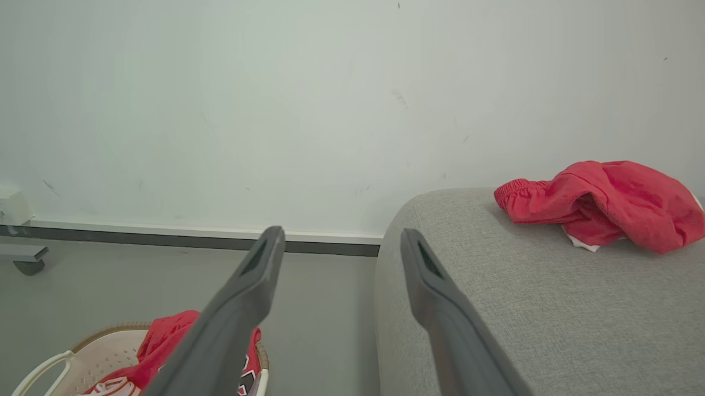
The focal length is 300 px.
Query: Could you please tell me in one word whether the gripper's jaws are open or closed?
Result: Open
Query: How far from the camera would you say pixel <226, 348> is? Report lengths in cm.
Result: 6
Query: Does pixel <400, 215> appear deeper in the image than pixel <414, 237>?
Result: Yes.
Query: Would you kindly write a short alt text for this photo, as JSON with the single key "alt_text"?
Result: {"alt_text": "A robot gripper in a room with red fabric items on a grey upholstered surface and in a basket, in front of a pale wall."}
Query: What depth would a depth sensor at the camera report for the seat at <505, 303>? Report lengths in cm.
Result: 26
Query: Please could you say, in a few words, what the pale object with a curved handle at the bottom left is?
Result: A laundry-style basket
